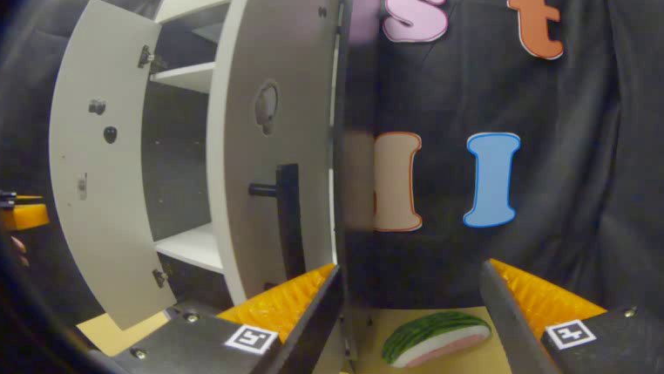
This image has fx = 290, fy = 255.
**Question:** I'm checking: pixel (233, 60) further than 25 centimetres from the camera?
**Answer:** No.

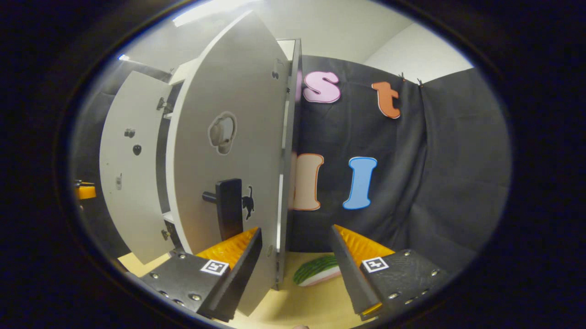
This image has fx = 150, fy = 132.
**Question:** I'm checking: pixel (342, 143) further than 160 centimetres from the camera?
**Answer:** No.

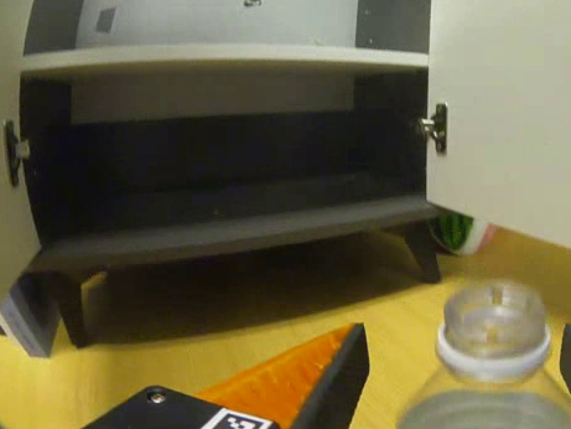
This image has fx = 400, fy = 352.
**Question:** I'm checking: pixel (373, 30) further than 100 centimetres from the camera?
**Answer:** No.

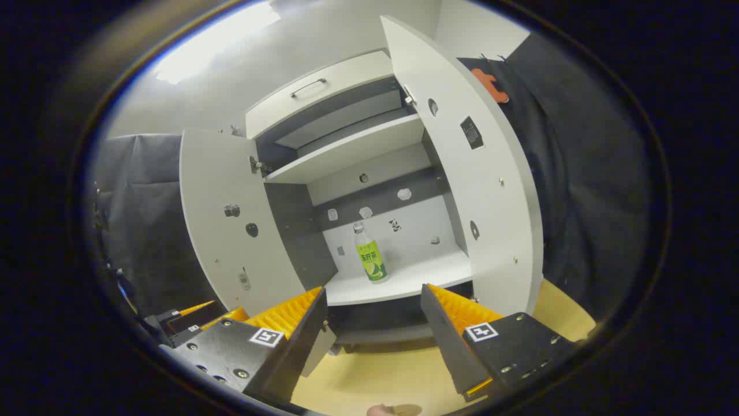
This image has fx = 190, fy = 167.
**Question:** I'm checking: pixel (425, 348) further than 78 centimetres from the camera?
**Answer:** No.

